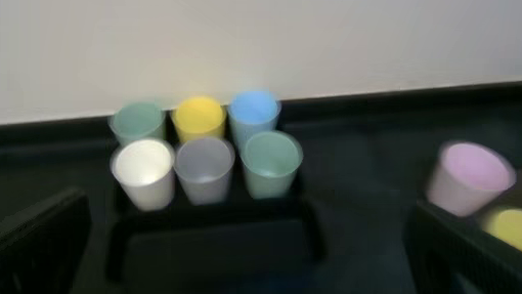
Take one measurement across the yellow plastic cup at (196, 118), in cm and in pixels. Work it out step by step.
True span ≈ 7.9 cm
Endpoints: (173, 121), (225, 115)
Span in the image = √((225 - 173)² + (121 - 115)²) = 52 px
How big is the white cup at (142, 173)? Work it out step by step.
True span ≈ 9.5 cm
Endpoints: (142, 139), (142, 210)
Span in the image = 210 - 139 = 71 px
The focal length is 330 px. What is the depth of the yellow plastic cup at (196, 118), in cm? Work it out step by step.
Depth = focal length · true span / span in the image = 330 · 7.9 / 52 = 50.1 cm
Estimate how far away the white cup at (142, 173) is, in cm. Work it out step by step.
Depth = focal length · true span / span in the image = 330 · 9.5 / 71 = 44.2 cm
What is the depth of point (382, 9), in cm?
46.9
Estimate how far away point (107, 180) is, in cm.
51.1
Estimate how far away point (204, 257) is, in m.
0.43
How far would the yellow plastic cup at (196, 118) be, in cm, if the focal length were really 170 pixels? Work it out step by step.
Depth = focal length · true span / span in the image = 170 · 7.9 / 52 = 25.8 cm
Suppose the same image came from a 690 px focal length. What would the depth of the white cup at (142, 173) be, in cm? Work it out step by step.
Depth = focal length · true span / span in the image = 690 · 9.5 / 71 = 92.3 cm
